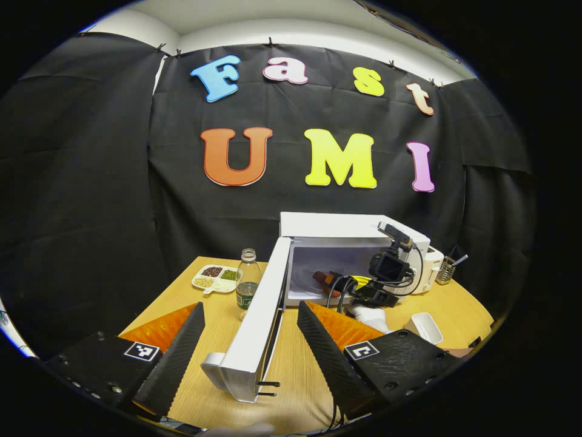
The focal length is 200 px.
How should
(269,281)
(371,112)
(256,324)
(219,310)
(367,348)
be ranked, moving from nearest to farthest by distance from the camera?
(367,348) → (256,324) → (269,281) → (219,310) → (371,112)

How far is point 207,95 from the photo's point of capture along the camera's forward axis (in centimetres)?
67.0

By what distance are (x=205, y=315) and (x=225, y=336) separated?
0.307 ft

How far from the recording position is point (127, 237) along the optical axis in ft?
1.86

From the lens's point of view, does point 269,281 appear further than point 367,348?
Yes

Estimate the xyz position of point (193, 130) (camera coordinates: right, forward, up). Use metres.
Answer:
(-0.406, 0.687, 0.447)

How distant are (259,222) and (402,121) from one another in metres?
0.96

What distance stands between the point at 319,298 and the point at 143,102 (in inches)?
43.03

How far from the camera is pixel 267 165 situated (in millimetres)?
778

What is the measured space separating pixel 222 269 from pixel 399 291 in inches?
22.59

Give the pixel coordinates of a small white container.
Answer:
(427, 328)

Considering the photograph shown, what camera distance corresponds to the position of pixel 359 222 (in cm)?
55.0

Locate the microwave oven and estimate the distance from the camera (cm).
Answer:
[354,242], 41.1 cm

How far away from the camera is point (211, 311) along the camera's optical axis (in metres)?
0.42

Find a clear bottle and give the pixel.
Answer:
(248,277)

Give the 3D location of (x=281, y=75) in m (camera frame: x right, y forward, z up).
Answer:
(-0.001, 0.698, 0.785)

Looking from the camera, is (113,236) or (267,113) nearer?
(113,236)

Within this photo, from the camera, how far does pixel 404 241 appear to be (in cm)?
39.2

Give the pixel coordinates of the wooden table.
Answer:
(293, 376)

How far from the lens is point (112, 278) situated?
0.49 m

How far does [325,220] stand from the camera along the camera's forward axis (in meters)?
0.56
